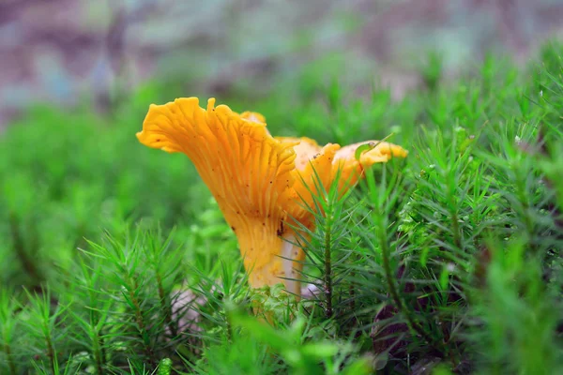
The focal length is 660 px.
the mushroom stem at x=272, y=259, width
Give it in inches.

0.6 in

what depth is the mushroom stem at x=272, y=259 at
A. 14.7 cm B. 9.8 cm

A.

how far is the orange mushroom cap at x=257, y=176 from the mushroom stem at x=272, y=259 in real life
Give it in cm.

2.0 cm

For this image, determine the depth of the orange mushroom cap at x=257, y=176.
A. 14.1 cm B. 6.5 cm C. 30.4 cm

A.

